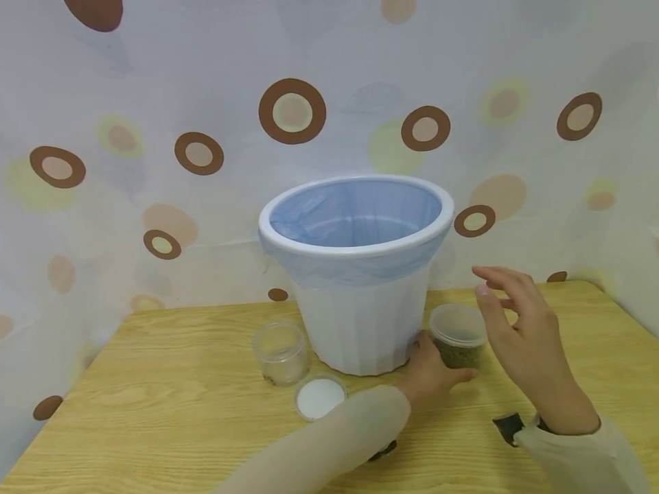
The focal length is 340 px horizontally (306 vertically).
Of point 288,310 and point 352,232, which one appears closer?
point 352,232

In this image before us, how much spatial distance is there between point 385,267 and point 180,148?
1.222 feet

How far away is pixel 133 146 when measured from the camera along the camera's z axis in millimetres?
547

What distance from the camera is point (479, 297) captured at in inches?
12.97

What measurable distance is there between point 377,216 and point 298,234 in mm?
146

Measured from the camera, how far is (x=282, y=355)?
559mm

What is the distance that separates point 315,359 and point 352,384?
78 millimetres

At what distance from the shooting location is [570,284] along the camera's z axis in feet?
2.324

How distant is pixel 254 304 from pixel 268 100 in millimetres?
444

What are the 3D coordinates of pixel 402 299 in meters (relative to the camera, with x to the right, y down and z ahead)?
(0.096, 0.076, 0.447)

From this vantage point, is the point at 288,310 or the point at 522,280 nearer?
the point at 522,280

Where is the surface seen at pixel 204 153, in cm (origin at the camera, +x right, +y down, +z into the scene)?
(-19.3, -16.0, 52.4)

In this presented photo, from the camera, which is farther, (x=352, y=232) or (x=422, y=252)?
(x=352, y=232)

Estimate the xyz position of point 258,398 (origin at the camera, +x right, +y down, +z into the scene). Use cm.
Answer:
(-11.1, 26.5, 53.4)

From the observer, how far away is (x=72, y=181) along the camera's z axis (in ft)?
1.796

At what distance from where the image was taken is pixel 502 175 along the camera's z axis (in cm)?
57.1

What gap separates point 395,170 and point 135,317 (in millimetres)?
644

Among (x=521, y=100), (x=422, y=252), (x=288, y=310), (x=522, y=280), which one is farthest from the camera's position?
(x=288, y=310)

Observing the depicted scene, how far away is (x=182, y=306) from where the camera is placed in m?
0.741

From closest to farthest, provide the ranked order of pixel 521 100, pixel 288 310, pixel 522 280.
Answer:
pixel 522 280
pixel 521 100
pixel 288 310

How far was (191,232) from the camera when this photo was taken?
0.635 m

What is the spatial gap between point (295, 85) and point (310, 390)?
1.677ft

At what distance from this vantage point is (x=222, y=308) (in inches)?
28.58
